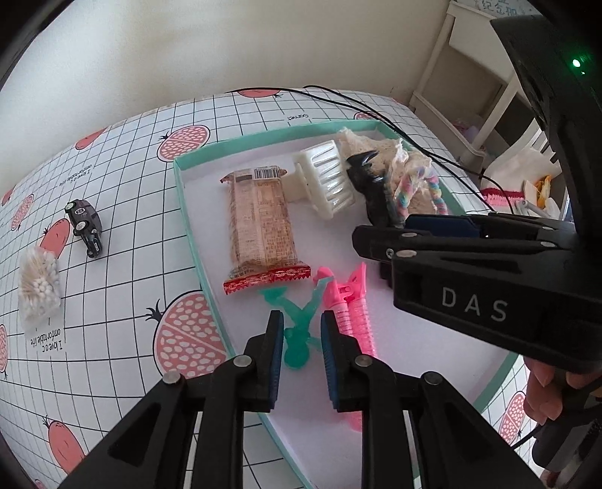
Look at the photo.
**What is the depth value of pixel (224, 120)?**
0.243 metres

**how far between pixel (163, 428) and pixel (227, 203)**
0.168 metres

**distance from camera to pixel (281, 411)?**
0.122 metres

